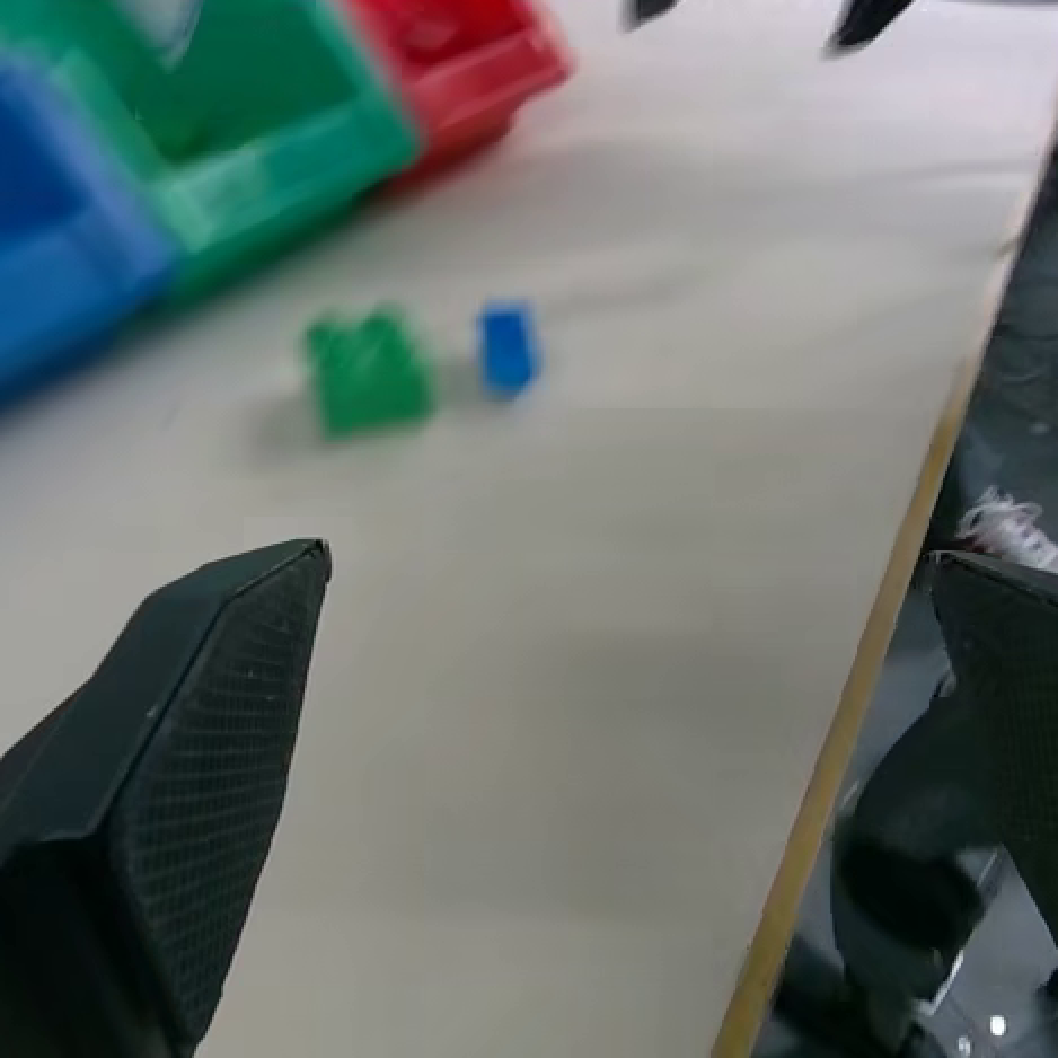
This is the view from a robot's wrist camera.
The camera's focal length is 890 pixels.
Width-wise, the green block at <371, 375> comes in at 0.03 metres.
